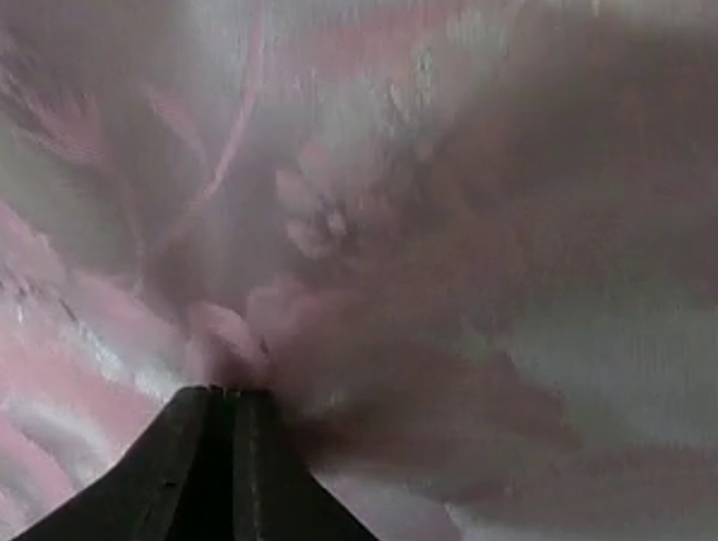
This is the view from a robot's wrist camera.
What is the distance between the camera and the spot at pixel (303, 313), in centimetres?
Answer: Approximately 12.5 centimetres.
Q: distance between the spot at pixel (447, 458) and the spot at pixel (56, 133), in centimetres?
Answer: Approximately 6.9 centimetres.
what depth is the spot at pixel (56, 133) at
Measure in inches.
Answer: Approximately 4.8 inches.
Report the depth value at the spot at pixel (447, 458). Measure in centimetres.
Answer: Approximately 13.0 centimetres.
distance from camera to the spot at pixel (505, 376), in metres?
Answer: Approximately 0.119 metres.
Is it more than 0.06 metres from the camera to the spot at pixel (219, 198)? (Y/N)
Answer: Y.
